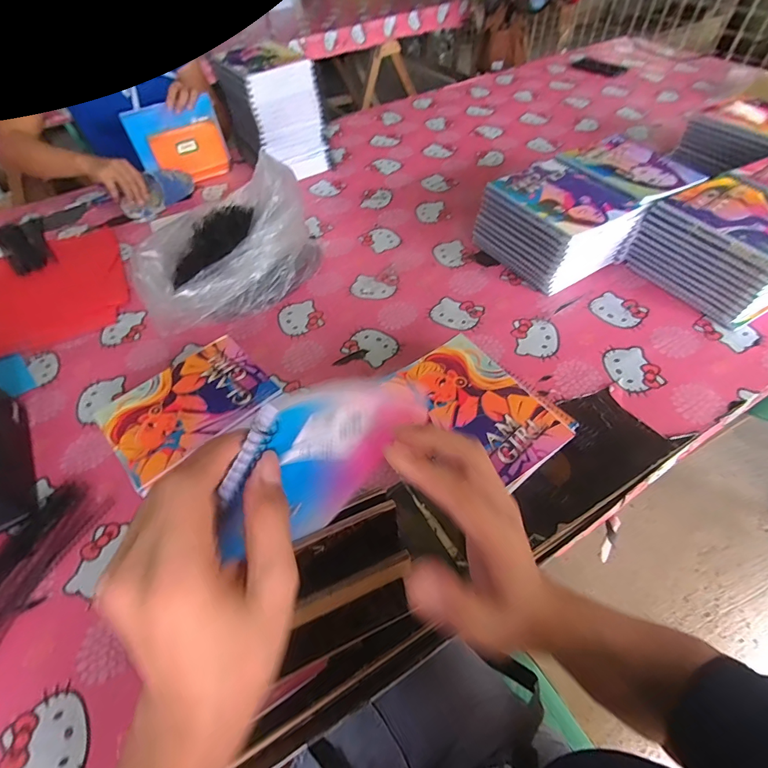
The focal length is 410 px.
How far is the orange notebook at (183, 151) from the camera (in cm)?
99.7
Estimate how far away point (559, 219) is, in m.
0.644
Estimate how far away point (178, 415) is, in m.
0.525
